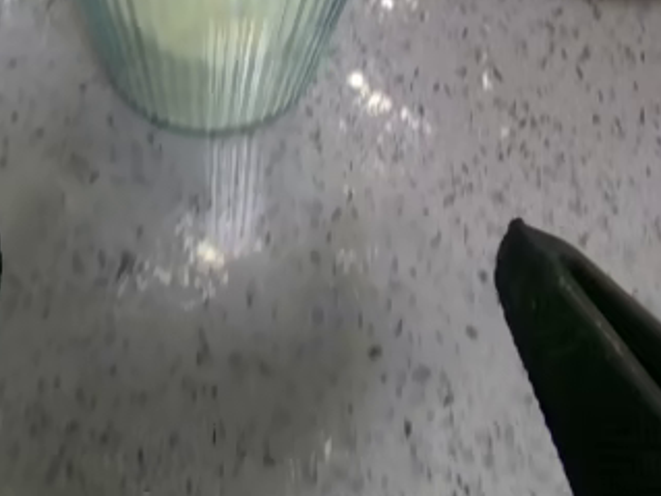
point (328,179) z-depth (m): 0.206
distance between point (340,67) and point (587,30) (m): 0.081
distance from camera to point (533,494) (m): 0.189
viewer distance to point (340,67) (m): 0.219
point (371,378) → point (550,333) length (m): 0.084
distance from camera to point (371,378) (m): 0.190
real distance point (328,179) to point (533,494) (m): 0.102
sensor-to-point (550,333) distance (m): 0.113
